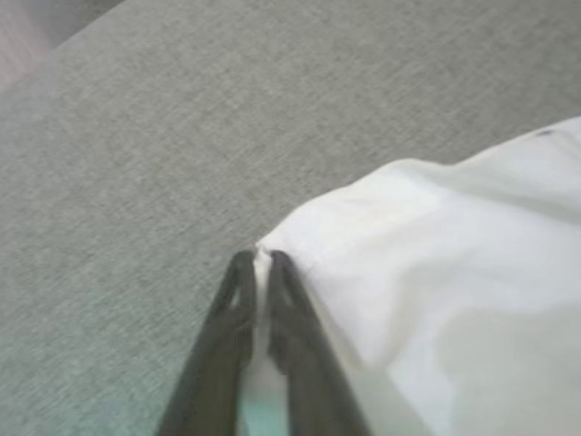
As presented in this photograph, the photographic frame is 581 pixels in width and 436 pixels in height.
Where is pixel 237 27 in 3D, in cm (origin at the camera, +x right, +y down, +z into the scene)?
(-1.9, -6.8, 12.8)

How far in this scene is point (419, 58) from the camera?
0.123m

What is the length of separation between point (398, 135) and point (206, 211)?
6.5 cm

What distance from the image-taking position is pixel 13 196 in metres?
0.114

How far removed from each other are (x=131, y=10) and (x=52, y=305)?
0.114 metres

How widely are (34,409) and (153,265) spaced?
0.055m

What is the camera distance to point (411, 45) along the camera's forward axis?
0.407 feet

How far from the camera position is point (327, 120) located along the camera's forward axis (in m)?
0.118

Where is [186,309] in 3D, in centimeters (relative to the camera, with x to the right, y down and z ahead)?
(-3.1, 2.7, 10.3)

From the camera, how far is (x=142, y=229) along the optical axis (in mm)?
111

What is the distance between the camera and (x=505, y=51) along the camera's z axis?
12.4 cm

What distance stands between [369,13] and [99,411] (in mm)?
154

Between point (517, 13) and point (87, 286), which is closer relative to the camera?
point (87, 286)

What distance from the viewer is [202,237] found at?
0.111 metres

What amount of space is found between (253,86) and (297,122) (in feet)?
0.063

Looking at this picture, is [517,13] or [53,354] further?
[517,13]

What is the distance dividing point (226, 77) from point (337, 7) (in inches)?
1.80

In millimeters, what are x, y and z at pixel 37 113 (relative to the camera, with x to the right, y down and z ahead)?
(-94, -39, 125)

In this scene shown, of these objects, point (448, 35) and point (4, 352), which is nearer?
point (4, 352)

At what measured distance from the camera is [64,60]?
0.433 ft

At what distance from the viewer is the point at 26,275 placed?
0.106 metres
